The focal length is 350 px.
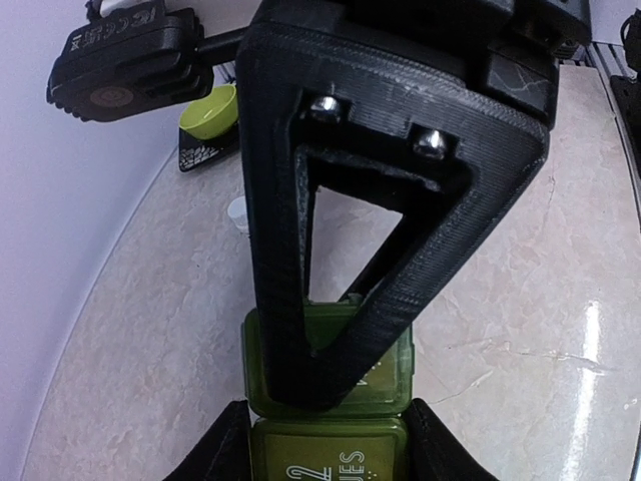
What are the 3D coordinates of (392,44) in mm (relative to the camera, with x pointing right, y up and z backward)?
(13, 37, -59)

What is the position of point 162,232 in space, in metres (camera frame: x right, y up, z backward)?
(-0.237, 0.012, -0.491)

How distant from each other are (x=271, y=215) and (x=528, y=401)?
26.5 centimetres

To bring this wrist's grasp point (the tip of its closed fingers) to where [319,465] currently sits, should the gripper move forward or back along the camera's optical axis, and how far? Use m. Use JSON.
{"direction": "back", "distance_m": 0.017}

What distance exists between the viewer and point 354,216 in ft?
1.252

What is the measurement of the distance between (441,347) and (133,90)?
277 millimetres

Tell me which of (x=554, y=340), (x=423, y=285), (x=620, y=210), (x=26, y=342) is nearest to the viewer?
(x=423, y=285)

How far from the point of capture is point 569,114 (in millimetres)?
350

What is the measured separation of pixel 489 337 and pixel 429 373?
58mm

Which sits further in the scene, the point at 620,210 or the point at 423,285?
the point at 620,210

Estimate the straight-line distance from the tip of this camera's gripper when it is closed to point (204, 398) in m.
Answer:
0.280

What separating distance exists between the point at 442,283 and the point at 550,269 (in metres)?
0.272

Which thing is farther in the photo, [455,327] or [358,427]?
[455,327]

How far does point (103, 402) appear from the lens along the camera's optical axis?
36.2 centimetres

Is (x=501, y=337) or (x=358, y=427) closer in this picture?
(x=358, y=427)

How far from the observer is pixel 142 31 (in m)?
0.077

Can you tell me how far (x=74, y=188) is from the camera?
475 mm

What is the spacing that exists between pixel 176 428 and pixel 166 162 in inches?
19.20

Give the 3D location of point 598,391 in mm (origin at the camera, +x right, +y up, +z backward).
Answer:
(218, -119, -202)

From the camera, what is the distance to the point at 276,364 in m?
0.073

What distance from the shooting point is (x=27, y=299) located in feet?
1.350

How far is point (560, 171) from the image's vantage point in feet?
1.039

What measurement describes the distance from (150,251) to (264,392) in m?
0.466

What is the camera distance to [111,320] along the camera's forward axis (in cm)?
43.5

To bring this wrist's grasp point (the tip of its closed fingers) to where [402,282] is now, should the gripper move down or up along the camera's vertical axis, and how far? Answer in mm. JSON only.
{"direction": "up", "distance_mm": 43}

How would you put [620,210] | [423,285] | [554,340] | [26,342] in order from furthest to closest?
[26,342]
[620,210]
[554,340]
[423,285]

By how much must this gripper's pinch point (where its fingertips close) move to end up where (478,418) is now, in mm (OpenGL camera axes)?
(120, -87, -138)
